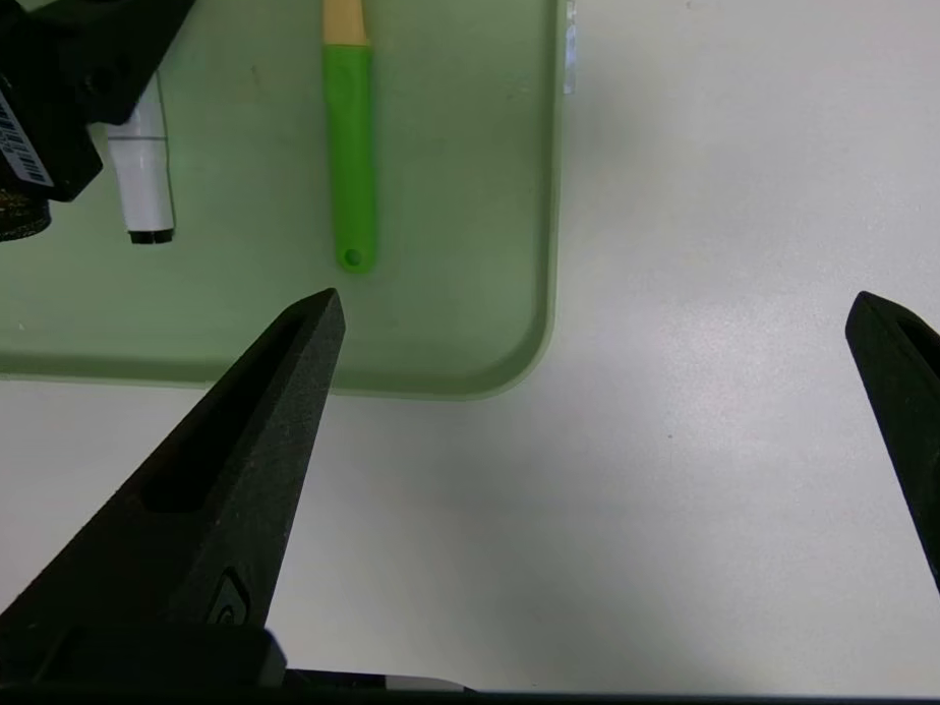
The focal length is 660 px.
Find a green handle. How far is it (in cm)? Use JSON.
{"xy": [348, 60], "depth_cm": 21.7}
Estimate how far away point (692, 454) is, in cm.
26.5
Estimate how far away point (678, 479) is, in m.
0.268
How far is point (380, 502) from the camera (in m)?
0.276
